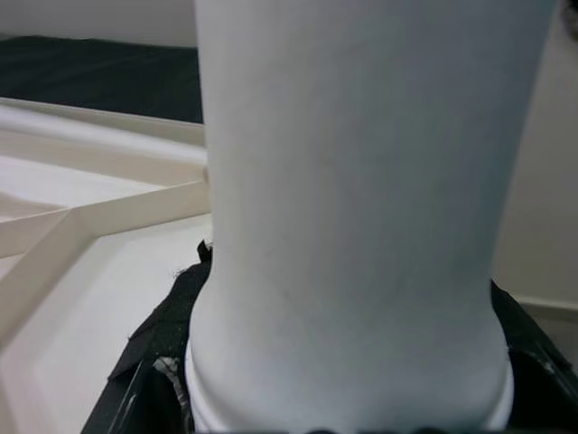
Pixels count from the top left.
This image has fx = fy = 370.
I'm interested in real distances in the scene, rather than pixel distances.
> Kindly provide the distance between the spot at x=306, y=420 and the spot at x=55, y=289.
0.252 m
> Say the depth of the spot at x=499, y=381.
0.061 m
> The spot at x=101, y=234 is further than the spot at x=306, y=420 by how much?
0.228 m
> What's the z-distance of the spot at x=90, y=132 from the camera?
0.333 m
